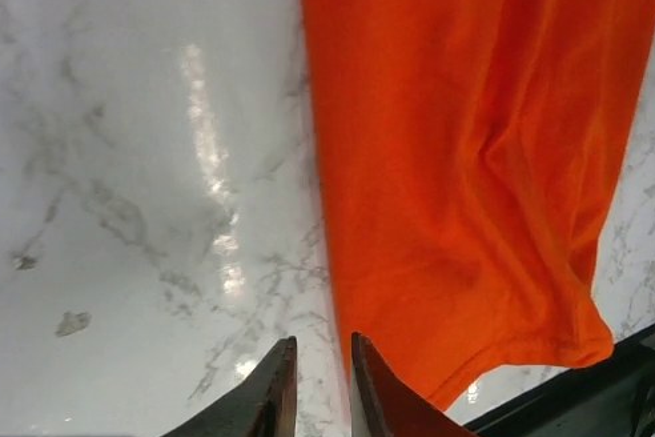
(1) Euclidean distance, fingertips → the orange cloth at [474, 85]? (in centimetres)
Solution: 11.5
